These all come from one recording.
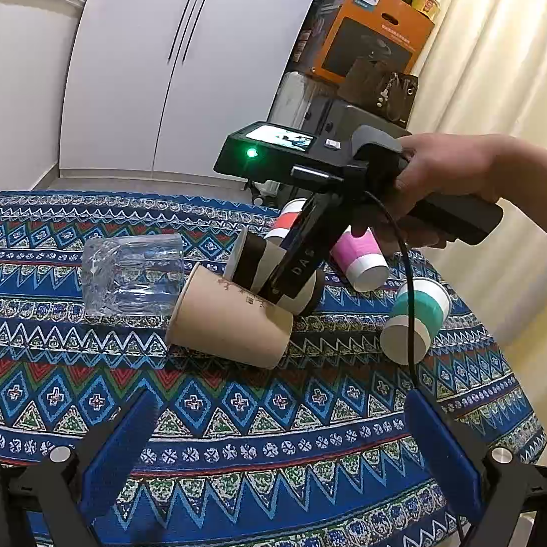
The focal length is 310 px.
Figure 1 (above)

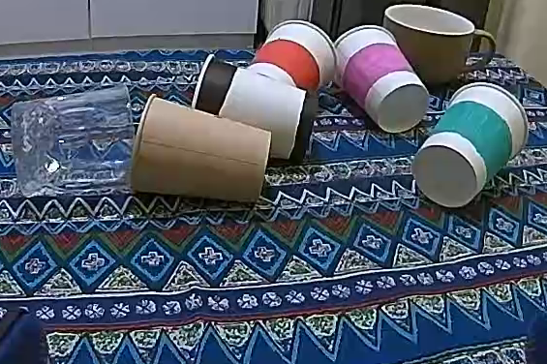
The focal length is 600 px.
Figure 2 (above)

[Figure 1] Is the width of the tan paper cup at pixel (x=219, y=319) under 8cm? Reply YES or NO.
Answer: YES
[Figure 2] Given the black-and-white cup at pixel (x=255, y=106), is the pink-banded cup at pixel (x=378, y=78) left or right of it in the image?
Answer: right
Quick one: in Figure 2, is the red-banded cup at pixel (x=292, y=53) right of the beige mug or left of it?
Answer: left
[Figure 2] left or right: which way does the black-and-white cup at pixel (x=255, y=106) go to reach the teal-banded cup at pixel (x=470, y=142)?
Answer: right
